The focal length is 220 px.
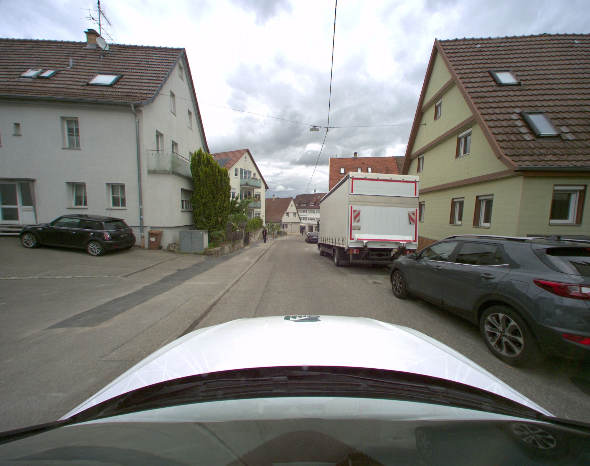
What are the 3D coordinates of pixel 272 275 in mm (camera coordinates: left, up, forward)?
(932, -1531, 7755)

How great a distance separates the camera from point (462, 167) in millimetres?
9098

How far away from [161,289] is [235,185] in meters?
24.1

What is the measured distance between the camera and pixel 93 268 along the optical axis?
7.20 metres

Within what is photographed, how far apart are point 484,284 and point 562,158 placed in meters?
6.94

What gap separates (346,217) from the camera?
7.84m

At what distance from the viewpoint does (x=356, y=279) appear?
23.3 feet

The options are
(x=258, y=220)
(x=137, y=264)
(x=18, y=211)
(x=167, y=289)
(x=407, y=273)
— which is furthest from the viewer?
(x=258, y=220)

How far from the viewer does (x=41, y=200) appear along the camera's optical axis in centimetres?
1017

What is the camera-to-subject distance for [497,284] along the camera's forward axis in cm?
272

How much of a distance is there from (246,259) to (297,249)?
749 cm

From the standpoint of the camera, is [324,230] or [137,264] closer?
[137,264]

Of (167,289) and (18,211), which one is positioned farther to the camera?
(18,211)

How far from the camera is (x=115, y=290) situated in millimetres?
5377

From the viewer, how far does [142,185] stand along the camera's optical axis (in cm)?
1035

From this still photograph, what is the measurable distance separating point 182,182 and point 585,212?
15714mm

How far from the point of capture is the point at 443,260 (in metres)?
3.85

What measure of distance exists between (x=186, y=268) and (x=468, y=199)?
1123cm

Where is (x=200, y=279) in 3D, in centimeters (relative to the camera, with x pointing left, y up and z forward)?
(301, -143, 675)

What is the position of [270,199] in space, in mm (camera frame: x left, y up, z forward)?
(8207, 9194, 63497)

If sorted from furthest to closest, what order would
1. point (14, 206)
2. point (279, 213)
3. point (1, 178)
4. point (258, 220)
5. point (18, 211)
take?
point (279, 213)
point (258, 220)
point (18, 211)
point (14, 206)
point (1, 178)

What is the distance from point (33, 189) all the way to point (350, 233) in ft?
56.5

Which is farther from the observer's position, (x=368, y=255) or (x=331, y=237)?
(x=331, y=237)
